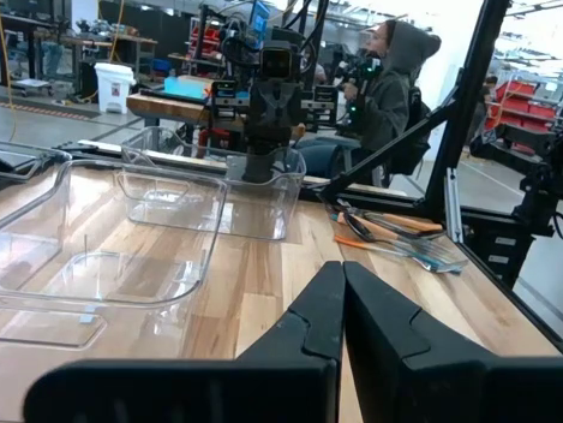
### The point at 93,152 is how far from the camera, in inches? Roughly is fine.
31 in

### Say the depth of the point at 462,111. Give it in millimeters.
708 mm

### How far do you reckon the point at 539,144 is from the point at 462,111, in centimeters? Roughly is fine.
24 cm

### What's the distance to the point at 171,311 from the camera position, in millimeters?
390 mm

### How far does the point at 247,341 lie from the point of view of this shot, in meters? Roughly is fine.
0.36 m

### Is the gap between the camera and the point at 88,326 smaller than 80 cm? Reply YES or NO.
YES

